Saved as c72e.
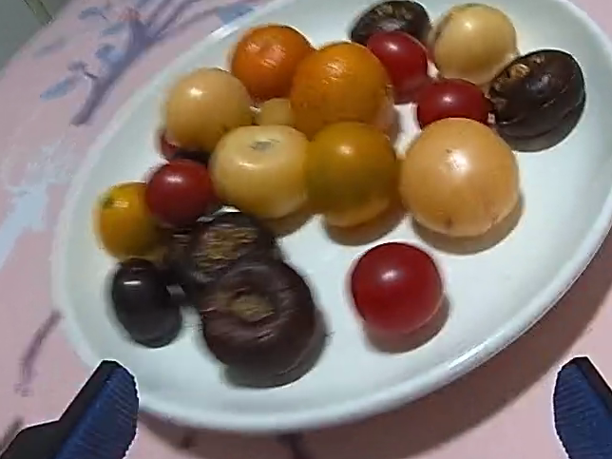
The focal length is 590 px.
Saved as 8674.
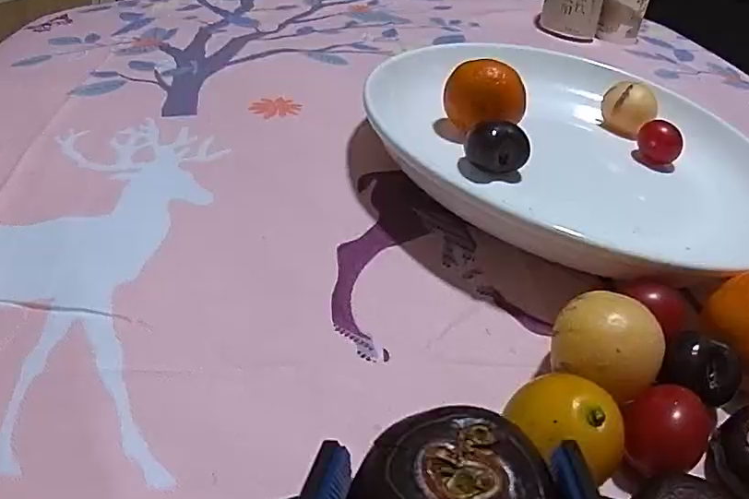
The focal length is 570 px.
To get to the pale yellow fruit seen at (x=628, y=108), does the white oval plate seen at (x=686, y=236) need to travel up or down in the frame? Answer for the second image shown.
up
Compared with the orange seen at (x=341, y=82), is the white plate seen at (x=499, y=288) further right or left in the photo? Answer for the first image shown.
right
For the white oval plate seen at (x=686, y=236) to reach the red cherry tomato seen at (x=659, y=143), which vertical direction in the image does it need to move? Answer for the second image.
up
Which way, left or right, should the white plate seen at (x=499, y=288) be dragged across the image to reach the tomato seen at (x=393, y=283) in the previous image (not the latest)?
left
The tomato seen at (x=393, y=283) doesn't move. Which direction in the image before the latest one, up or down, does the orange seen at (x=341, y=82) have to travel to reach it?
down
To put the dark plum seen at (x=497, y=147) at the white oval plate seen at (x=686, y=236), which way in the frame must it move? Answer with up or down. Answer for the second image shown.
down
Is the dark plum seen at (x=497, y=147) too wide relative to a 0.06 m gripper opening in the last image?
No
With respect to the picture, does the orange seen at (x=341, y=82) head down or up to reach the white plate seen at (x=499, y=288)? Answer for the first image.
down
